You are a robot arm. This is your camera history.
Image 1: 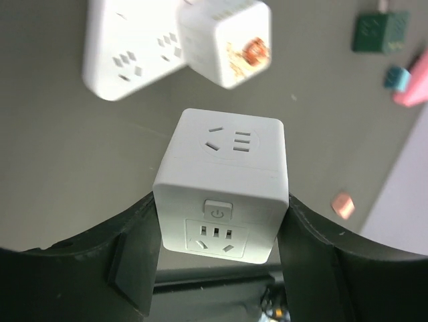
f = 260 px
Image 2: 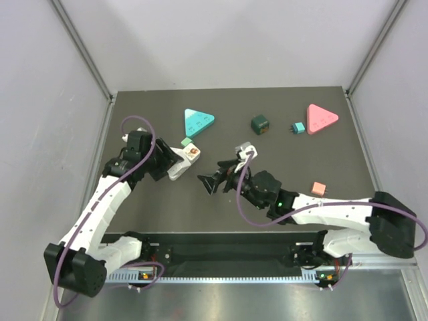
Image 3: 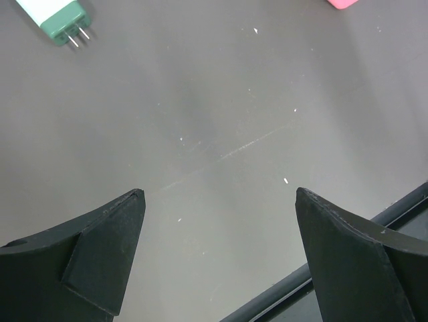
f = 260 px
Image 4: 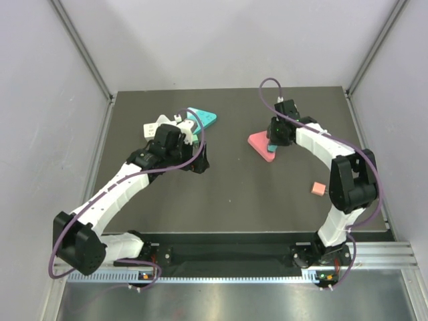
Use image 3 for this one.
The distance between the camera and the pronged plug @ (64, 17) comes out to 23.2 centimetres.
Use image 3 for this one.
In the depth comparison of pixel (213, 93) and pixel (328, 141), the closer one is pixel (213, 93).
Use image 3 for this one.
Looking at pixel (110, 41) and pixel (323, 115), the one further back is pixel (323, 115).
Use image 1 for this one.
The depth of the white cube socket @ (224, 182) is 11.1 centimetres.
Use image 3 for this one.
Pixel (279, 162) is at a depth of 33.1 centimetres.
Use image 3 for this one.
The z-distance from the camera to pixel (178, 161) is 29.7 centimetres.
